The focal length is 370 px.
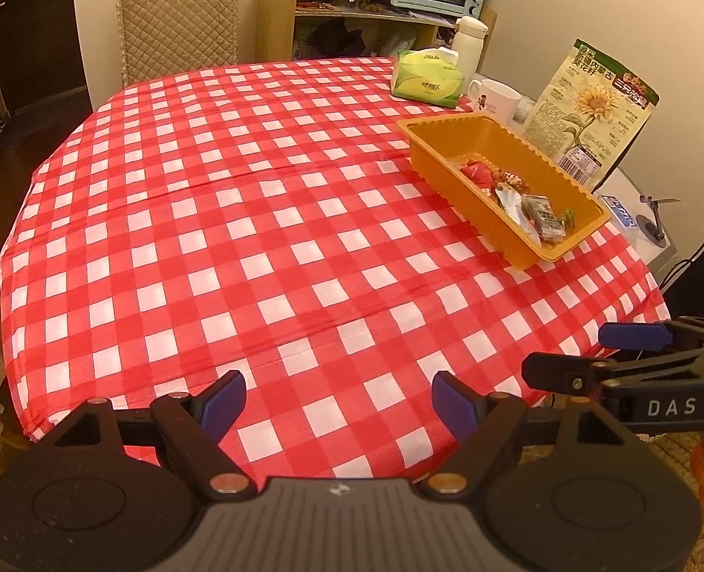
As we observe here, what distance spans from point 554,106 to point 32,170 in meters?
2.40

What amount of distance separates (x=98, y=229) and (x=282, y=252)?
0.736 ft

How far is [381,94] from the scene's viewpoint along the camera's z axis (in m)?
0.68

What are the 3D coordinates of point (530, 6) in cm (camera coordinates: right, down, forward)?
(72.3, -110.9, 104.3)

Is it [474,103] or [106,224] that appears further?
[474,103]

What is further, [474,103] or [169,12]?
[169,12]

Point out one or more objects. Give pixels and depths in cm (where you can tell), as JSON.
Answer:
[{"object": "sunflower-seed bag", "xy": [593, 115], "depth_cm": 50.6}, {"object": "white mug", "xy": [496, 98], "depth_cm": 60.4}, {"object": "white flask", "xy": [469, 40], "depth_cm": 66.0}, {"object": "orange tray", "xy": [429, 143]}, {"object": "green tissue pack", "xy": [426, 80], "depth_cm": 63.7}, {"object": "red checked table", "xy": [249, 230], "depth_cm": 39.4}]

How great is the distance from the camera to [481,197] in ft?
1.28

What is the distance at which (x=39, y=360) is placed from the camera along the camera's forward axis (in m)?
0.26

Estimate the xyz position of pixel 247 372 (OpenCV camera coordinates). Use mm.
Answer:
(-87, 71, 295)

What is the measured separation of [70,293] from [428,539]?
0.40 meters

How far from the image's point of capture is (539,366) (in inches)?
6.76

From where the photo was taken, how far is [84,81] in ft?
6.53

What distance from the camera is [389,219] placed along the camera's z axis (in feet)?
1.44

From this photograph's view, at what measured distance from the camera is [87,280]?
319 millimetres

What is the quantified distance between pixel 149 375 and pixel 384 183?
0.36 metres

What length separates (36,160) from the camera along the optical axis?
4.946 feet

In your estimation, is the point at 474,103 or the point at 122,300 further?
the point at 474,103
